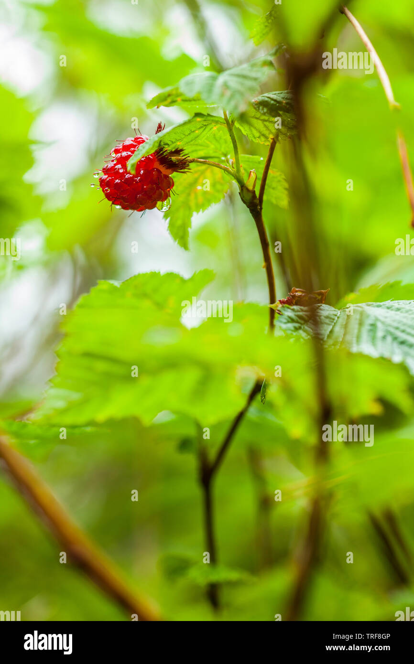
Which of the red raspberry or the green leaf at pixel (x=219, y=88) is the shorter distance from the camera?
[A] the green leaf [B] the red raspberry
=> A
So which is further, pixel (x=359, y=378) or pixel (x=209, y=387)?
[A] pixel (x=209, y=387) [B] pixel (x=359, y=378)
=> B
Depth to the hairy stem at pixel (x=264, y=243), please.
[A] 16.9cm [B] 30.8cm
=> A
